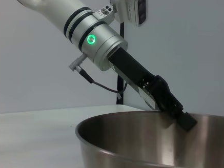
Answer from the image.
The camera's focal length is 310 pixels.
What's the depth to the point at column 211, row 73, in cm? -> about 72.5 cm
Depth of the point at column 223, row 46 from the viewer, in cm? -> about 69.4 cm
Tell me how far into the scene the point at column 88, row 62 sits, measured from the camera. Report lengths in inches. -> about 37.2 in
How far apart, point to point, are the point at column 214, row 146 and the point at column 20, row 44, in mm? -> about 596 mm
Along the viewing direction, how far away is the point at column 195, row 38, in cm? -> about 75.7 cm
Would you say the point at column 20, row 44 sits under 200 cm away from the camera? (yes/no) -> yes
